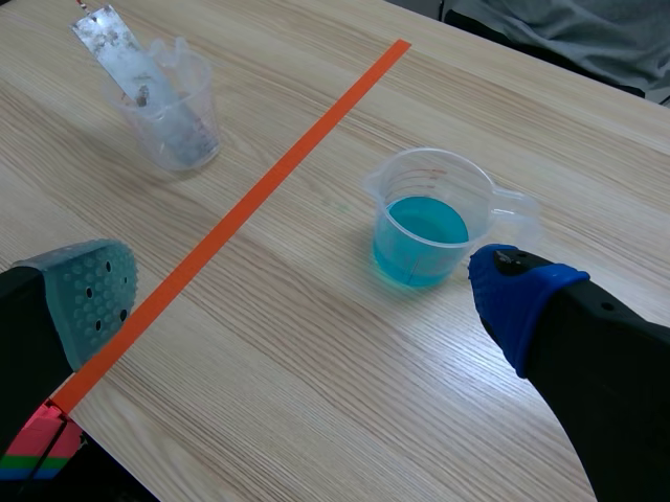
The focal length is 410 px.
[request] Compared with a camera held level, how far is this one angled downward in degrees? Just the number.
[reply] 62
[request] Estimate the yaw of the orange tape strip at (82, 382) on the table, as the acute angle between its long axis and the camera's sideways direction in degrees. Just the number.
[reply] 55
